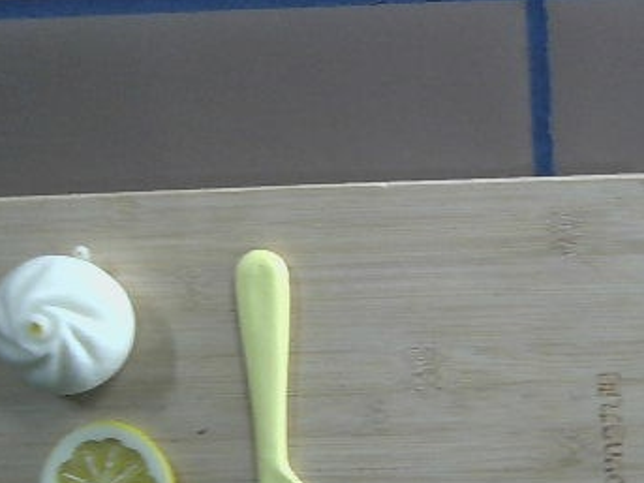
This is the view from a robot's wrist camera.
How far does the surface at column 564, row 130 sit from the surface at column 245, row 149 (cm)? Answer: About 14.6 centimeters
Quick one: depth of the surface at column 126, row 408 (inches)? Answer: About 15.6 inches
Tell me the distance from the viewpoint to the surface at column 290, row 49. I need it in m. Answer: About 0.408 meters
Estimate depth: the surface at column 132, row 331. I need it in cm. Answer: About 38.9 centimeters
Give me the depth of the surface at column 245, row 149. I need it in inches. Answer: About 16.1 inches
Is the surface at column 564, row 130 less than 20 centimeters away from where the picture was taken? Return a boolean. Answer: False
